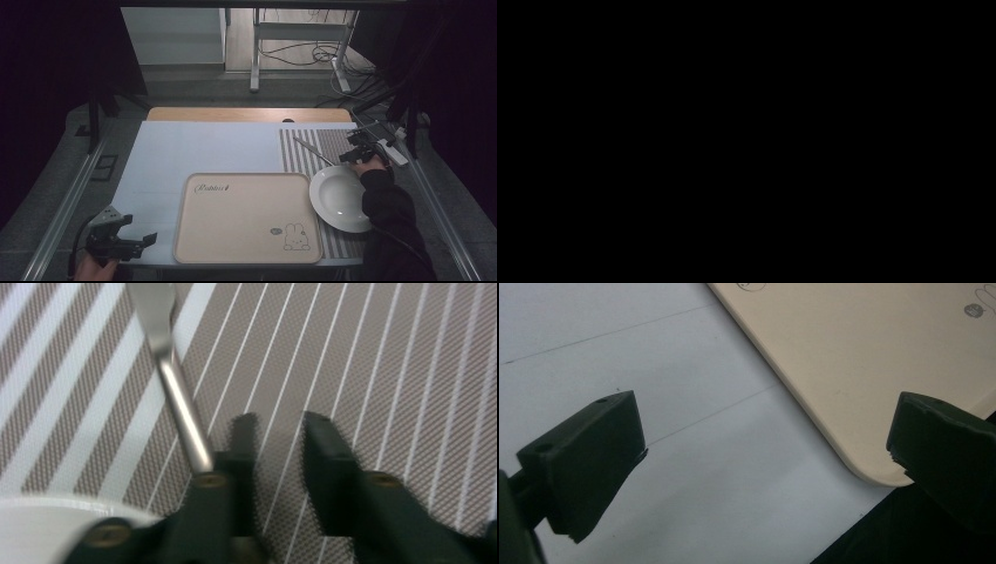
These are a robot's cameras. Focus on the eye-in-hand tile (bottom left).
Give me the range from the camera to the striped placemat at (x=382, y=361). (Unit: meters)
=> 0.134 m
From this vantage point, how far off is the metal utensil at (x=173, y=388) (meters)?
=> 0.132 m
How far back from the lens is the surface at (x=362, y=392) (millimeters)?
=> 132 mm
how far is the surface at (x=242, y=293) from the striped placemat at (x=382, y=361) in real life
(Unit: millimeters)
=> 77 mm
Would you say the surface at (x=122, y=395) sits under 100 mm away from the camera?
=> No
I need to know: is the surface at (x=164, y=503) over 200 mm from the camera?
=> No
